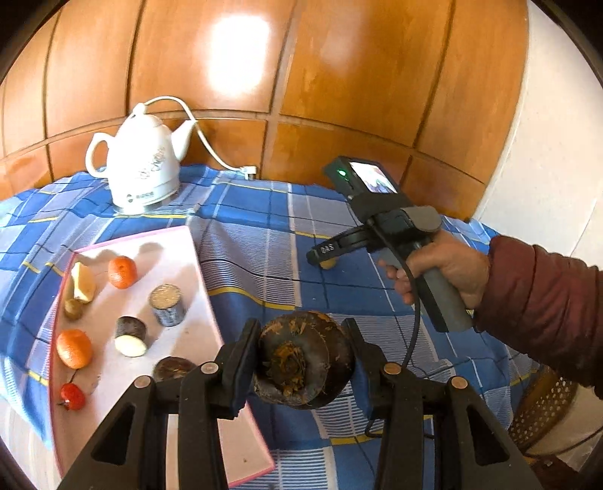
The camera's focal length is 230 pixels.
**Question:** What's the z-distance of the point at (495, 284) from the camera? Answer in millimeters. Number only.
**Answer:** 153

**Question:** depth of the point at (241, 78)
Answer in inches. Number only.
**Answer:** 14.8

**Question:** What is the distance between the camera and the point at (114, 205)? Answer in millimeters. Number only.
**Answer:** 343

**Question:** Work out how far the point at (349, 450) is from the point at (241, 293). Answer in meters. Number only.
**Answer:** 0.190

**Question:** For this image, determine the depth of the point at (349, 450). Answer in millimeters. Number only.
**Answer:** 143

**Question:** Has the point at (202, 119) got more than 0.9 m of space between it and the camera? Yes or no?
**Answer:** no

